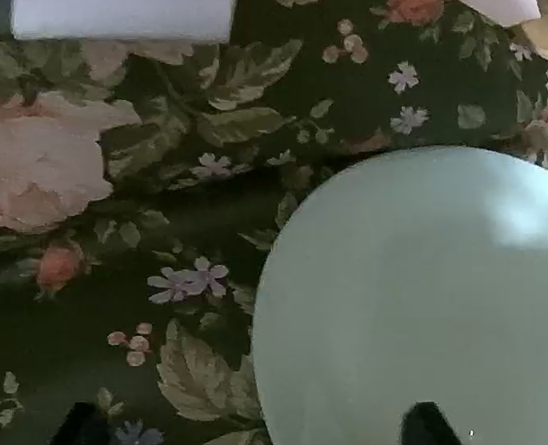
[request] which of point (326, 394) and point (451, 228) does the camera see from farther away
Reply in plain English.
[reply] Of point (326, 394) and point (451, 228), the one with the larger depth is point (451, 228).
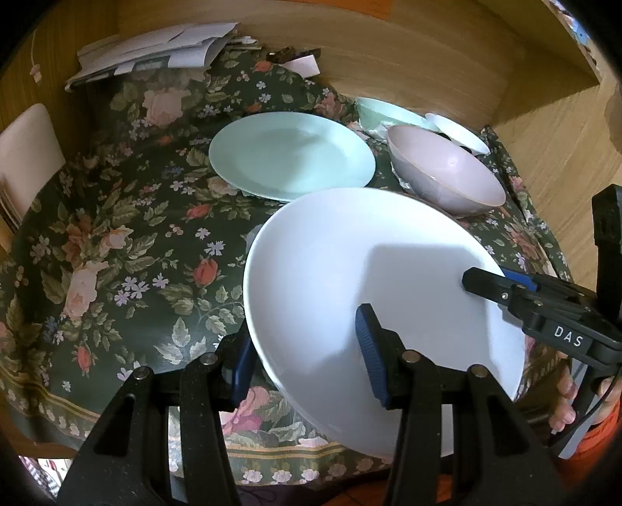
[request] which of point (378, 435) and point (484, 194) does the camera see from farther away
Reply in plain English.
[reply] Of point (378, 435) and point (484, 194), the one with the larger depth is point (484, 194).
